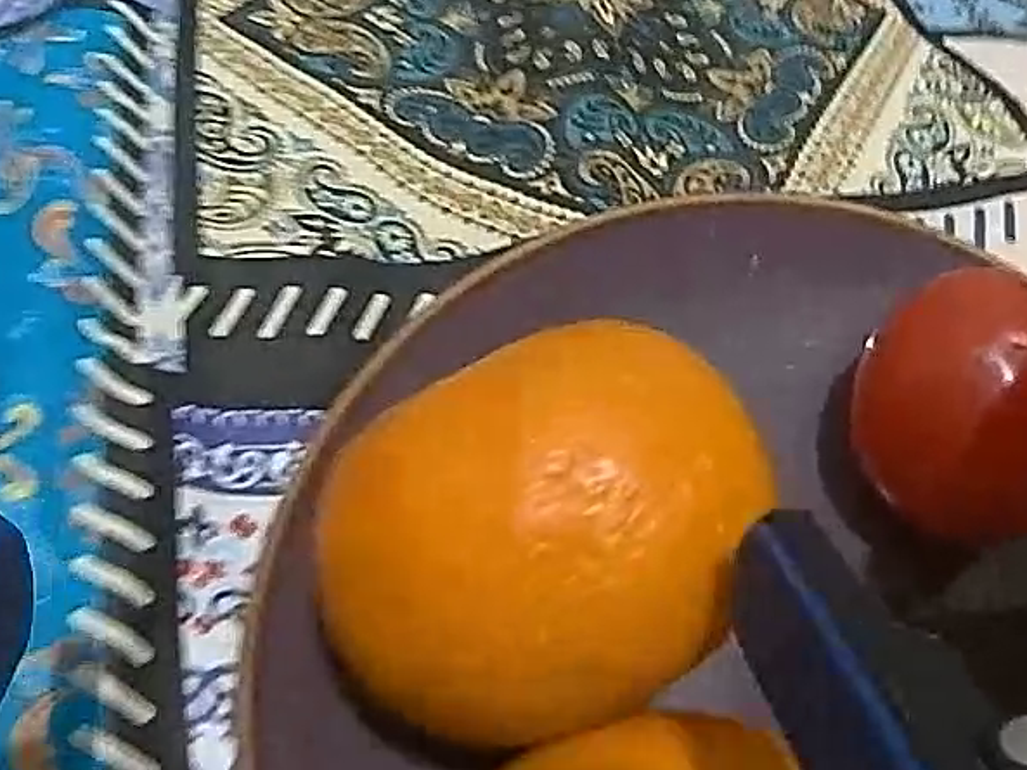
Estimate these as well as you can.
An arm moving in from the image's left side grabs the first object it reaches horizontally. Which is it, the small orange seen at (532,533) or the red tomato seen at (965,409)? the small orange
Trimming the picture from its left side, which would disappear sooner: the red tomato seen at (965,409) or the small orange seen at (532,533)? the small orange
Does dragging the dark round plate seen at (781,291) rightward take it away from the middle of the image? yes
